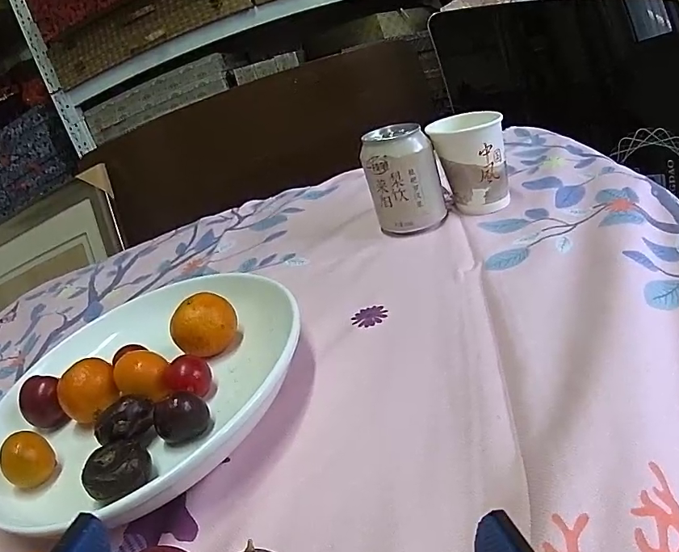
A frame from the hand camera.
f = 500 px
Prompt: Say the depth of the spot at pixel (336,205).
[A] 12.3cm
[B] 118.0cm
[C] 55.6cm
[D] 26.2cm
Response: [C]

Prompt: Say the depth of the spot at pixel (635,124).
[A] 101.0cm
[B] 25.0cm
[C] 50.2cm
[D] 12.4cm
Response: [A]

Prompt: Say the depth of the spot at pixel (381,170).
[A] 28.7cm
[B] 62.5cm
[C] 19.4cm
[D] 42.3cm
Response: [D]

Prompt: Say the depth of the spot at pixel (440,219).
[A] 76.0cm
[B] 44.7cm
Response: [B]

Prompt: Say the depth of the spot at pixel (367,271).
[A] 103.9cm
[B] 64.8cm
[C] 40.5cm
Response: [C]

